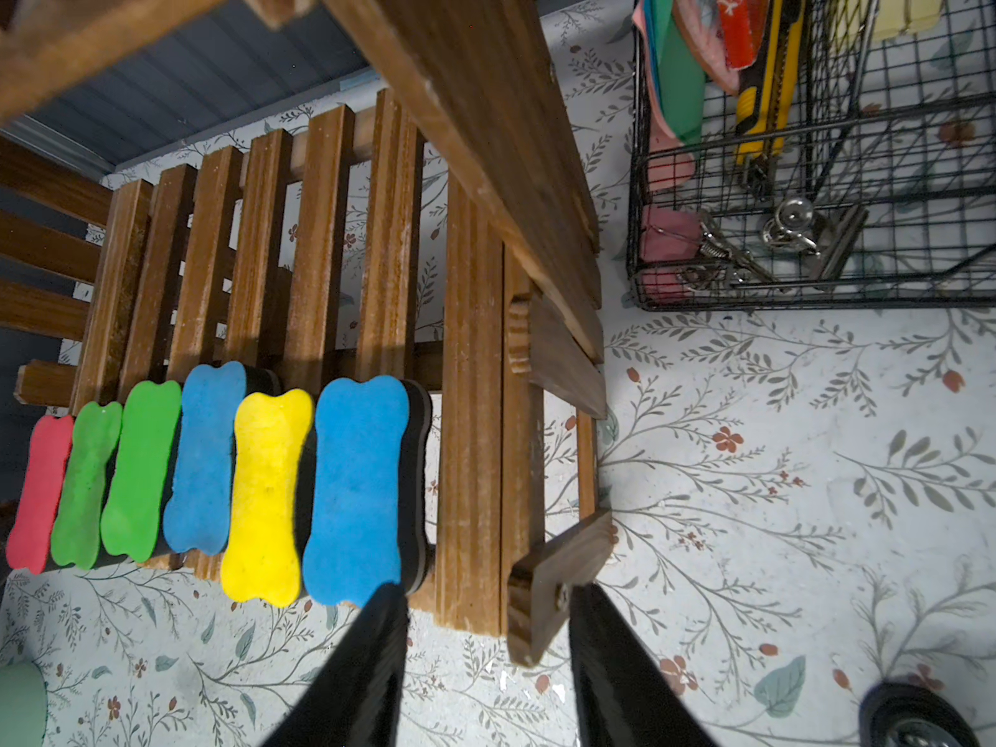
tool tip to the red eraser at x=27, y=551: 26.1 centimetres
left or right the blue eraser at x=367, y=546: left
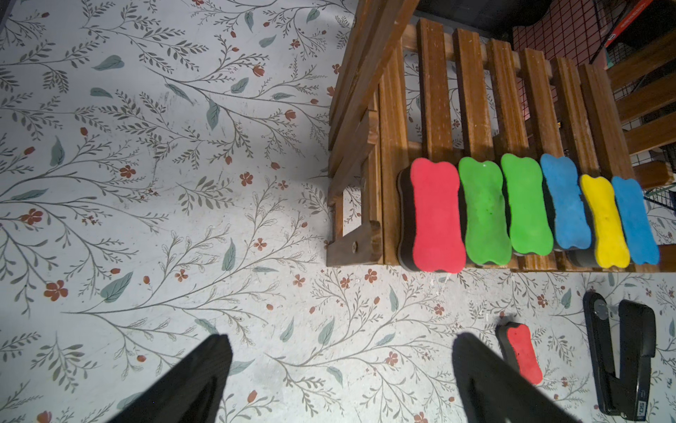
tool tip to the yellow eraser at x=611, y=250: 22.6 centimetres
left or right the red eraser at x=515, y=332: right
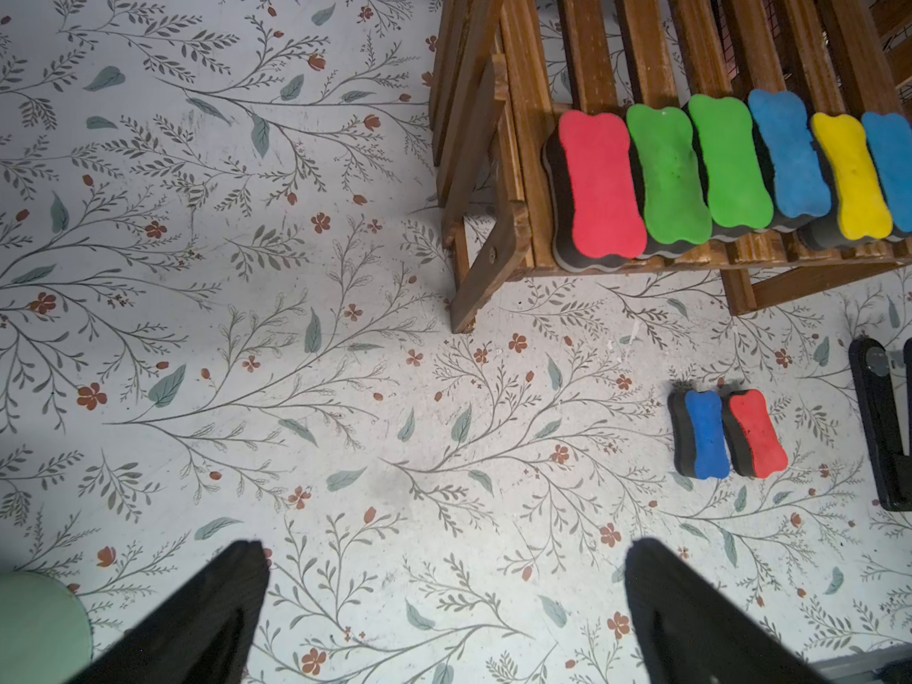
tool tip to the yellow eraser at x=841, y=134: 29.3 centimetres
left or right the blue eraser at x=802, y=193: right
